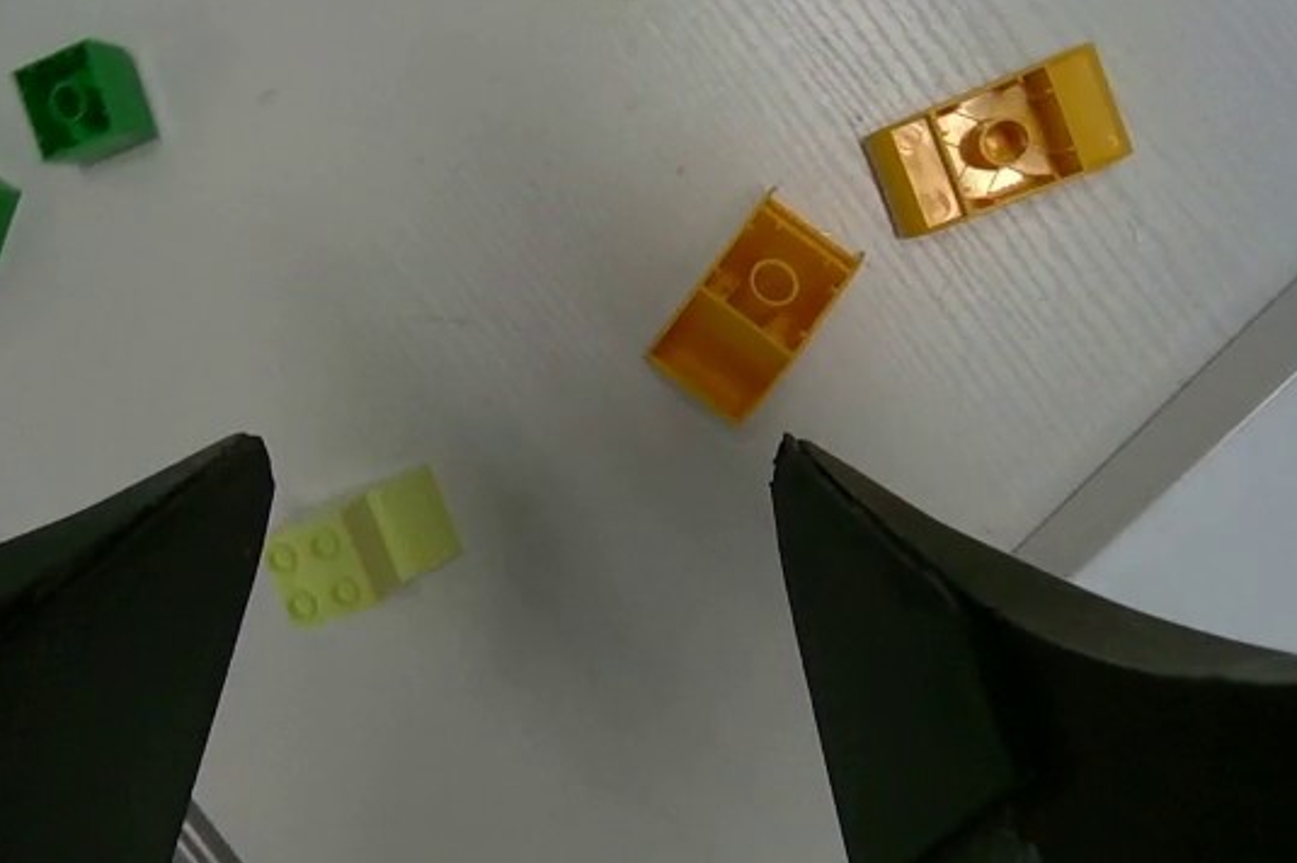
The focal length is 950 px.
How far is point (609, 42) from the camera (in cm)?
28.6
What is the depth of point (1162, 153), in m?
0.258
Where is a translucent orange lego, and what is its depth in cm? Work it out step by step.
Position in the image: (1041, 127)
Edges: (976, 89), (1019, 197)
Apparent span = √((1019 − 976)² + (197 − 89)²) = 116 px
True span ≈ 3.1 cm
Distance = focal length × true span ÷ apparent span = 950 × 3.1 ÷ 116 = 25.4 cm
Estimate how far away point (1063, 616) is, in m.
0.082
